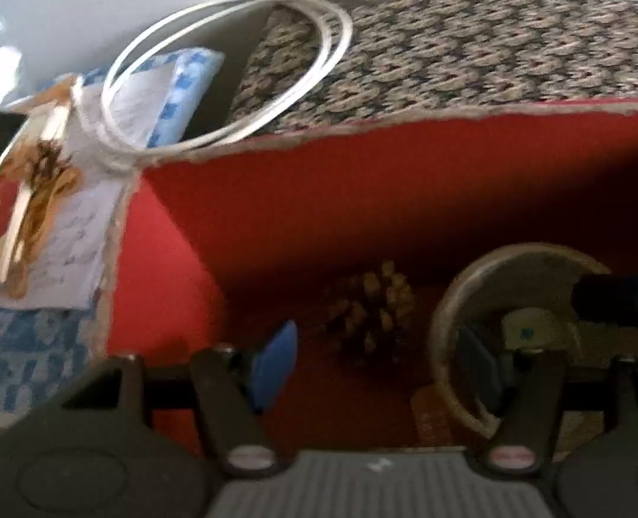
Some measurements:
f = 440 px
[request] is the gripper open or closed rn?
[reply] It's open, with the two fingers spread well apart.
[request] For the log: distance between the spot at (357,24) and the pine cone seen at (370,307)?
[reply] 0.320 m.
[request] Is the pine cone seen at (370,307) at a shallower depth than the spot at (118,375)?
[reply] No.
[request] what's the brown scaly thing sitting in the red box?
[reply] A pine cone.
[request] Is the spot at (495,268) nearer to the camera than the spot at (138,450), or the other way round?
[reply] The spot at (138,450).
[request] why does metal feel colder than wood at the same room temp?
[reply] Metal conducts heat away from your skin faster than wood does.
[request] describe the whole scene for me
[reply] A dark gripper is reaching over an open box with a red interior that holds a pine cone and a round, pale-rimmed container. Outside the box there's a looped white cable, a sheet of paper with writing on it, some blue and white patterned material and a patterned woven fabric.
